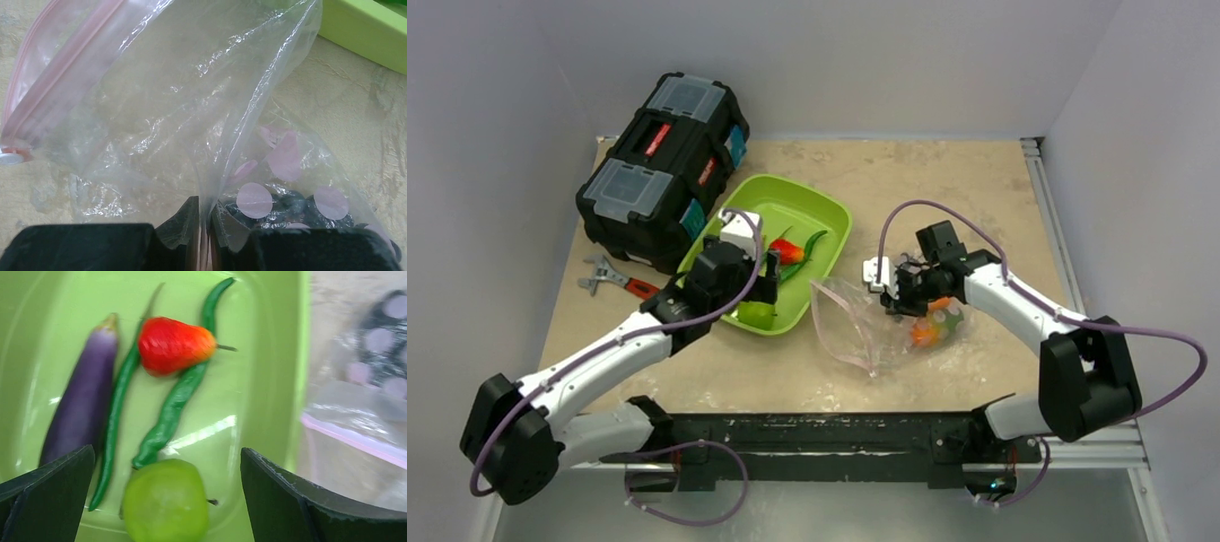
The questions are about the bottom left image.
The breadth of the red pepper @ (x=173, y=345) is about 5 cm.
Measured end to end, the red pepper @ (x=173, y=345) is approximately 8 cm.
